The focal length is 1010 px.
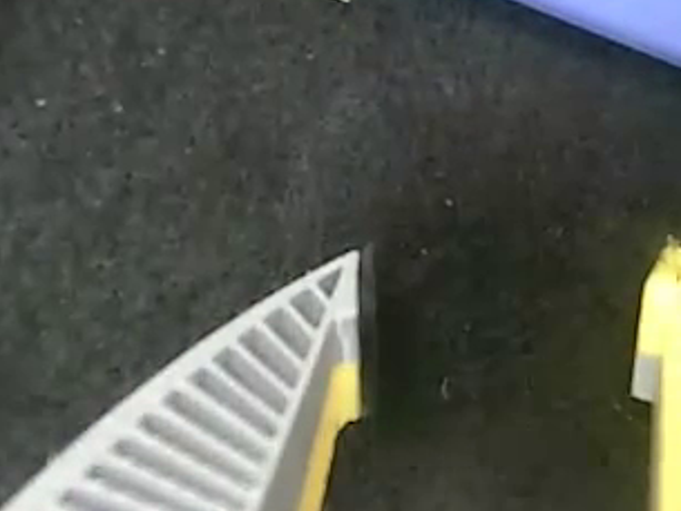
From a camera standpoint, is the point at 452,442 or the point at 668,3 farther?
the point at 452,442

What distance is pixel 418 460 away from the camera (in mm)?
135

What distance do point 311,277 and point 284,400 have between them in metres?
0.019

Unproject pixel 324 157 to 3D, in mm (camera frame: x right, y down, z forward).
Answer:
(-2, -12, 126)

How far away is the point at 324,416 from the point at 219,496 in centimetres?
2.0

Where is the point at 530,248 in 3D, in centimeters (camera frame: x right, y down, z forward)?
(2.4, -0.1, 12.8)

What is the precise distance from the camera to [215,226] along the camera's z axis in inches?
5.06

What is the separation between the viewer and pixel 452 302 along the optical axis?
0.130 m

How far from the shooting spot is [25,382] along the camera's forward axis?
13.3 centimetres

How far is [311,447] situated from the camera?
106 mm

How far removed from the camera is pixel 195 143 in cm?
12.6

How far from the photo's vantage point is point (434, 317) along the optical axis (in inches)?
5.15

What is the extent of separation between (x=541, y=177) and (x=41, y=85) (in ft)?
0.205

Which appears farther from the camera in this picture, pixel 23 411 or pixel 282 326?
pixel 23 411

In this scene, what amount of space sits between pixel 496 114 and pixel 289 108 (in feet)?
0.085

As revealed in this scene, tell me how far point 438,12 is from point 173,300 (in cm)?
4.9

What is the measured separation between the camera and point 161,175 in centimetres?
12.7

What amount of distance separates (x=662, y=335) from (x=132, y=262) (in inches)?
2.53

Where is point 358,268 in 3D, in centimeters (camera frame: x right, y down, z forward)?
(0.2, 0.2, 12.4)

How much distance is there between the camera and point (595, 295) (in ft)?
0.426
